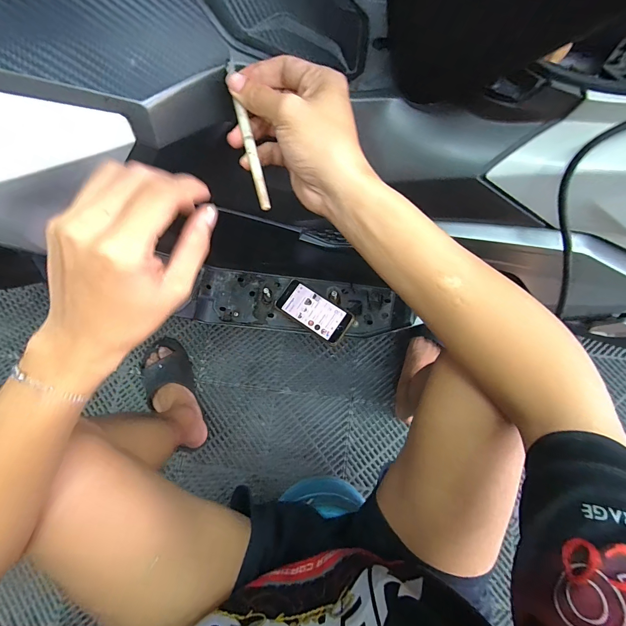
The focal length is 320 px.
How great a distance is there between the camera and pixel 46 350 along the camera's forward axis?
0.22 m

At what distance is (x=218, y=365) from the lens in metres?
0.84

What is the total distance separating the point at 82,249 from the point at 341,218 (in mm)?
171

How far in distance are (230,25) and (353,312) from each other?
41.8 cm

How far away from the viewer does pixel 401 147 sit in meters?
0.34

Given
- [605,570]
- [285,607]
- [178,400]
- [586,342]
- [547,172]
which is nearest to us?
[605,570]

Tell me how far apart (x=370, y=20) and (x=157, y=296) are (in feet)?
1.19

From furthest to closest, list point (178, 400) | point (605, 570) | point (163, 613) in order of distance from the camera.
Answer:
point (178, 400) > point (163, 613) > point (605, 570)

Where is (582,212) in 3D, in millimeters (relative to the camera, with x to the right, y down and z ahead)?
(241, -90, 289)

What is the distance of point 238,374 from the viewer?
0.84 meters

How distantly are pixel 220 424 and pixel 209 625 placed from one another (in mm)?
519

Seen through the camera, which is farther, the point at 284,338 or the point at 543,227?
the point at 284,338

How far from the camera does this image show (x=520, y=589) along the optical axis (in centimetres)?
20.9

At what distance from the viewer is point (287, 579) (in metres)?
0.37

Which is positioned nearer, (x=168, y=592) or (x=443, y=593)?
(x=443, y=593)

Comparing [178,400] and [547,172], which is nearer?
[547,172]

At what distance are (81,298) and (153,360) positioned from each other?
661mm

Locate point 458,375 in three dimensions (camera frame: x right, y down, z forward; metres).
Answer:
(0.148, 0.064, 0.329)

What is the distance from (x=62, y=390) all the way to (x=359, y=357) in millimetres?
690

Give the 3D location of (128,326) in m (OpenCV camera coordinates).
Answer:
(-0.124, 0.009, 0.216)

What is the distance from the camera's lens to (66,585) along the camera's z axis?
0.27 metres

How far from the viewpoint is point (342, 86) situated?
25.0 cm

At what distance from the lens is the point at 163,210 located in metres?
0.20
